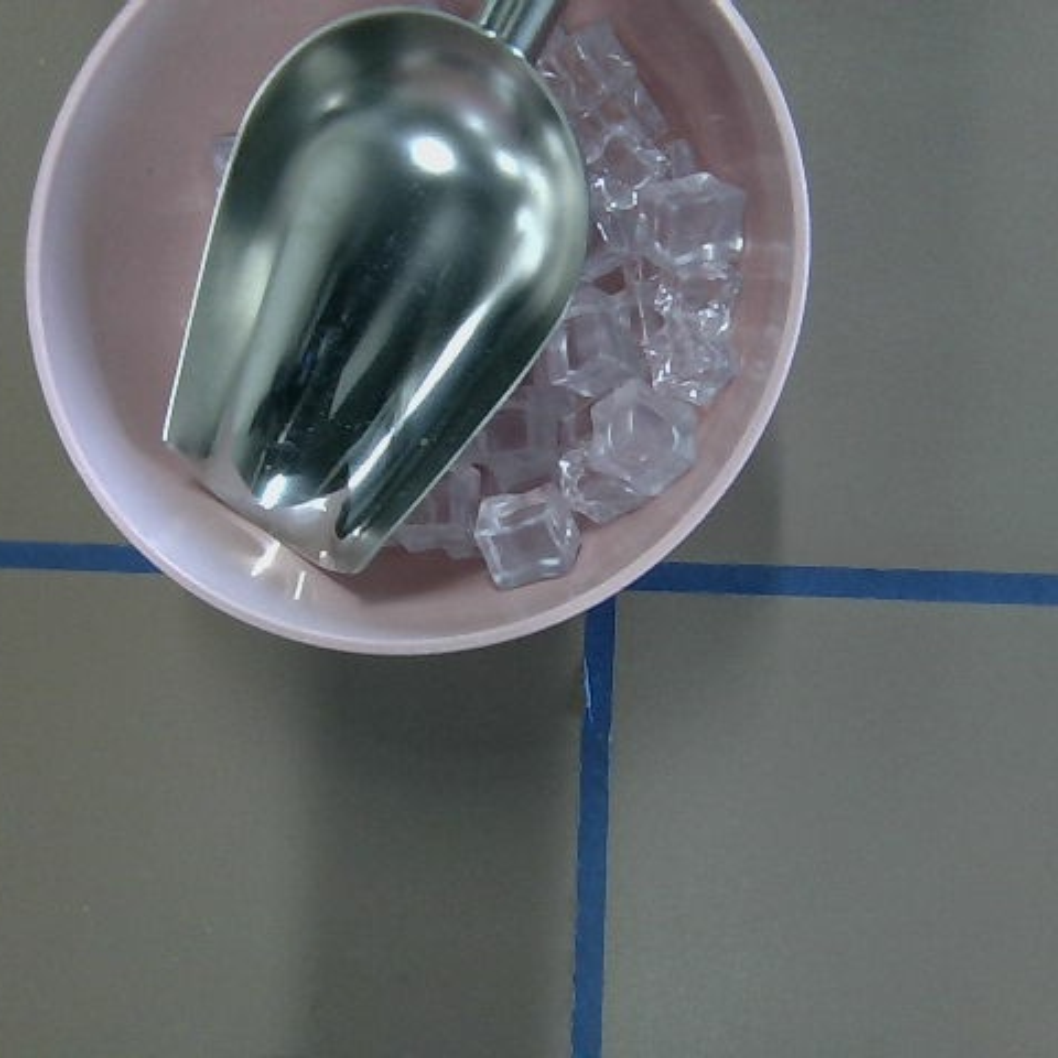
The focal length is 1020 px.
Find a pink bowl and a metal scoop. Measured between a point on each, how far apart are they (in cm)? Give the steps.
Pink bowl: at (89, 444), depth ≈ 26.9 cm
Metal scoop: at (378, 263), depth ≈ 26.6 cm
Difference in the image plane ≈ 9.0 cm
Depth difference = 26.9 - 26.6 = 0.3 cm
Straight-line distance = √(difference in the image plane² + depth difference²) = √(9.0² + 0.3²) = 9.0 cm
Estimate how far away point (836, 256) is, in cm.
33.5
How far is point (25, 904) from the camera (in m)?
0.364
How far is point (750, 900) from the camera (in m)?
0.331
